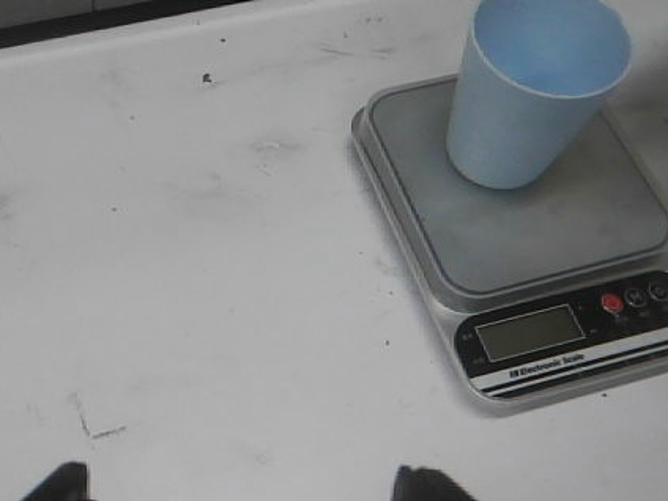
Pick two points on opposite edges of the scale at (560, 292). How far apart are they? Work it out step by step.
Actual size ≈ 14.5 cm
Edges: (416, 281), (648, 175)
Apparent size = √((648 − 416)² + (281 − 175)²) = 255 px
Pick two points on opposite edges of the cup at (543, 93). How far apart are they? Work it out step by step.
Actual size ≈ 6.5 cm
Edges: (460, 74), (598, 107)
Apparent size = √((598 − 460)² + (107 − 74)²) = 142 px
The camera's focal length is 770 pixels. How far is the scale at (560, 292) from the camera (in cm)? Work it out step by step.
Depth = focal length × actual size / apparent size = 770 × 14.5 / 255 = 43.8 cm
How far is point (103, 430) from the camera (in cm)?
39.1
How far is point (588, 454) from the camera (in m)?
0.396
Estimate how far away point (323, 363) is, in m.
0.413
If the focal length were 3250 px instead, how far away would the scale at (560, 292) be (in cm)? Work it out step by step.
Depth = focal length × actual size / apparent size = 3250 × 14.5 / 255 = 184.8 cm
